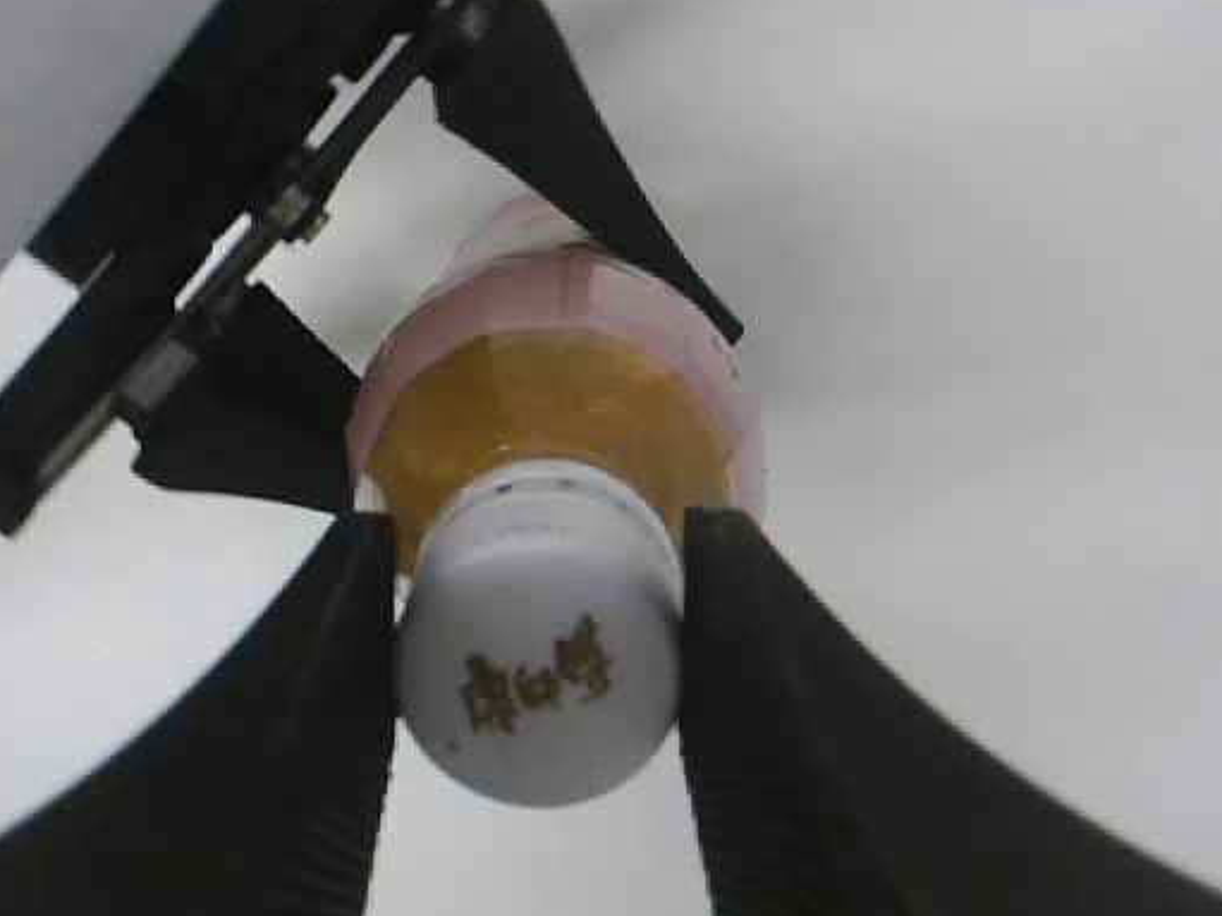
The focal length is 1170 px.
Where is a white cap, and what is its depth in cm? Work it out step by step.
Pixel: (536, 649)
Edges: (534, 805), (542, 460)
Size in the image = √((542 - 534)² + (805 - 460)²) = 345 px
Actual size ≈ 3.4 cm
Distance = focal length · actual size / size in the image = 1170 · 3.4 / 345 = 11.5 cm
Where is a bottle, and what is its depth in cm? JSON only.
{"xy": [553, 405], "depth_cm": 14.4}
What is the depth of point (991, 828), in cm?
6.8
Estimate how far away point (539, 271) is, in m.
0.164
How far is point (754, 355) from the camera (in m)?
0.330
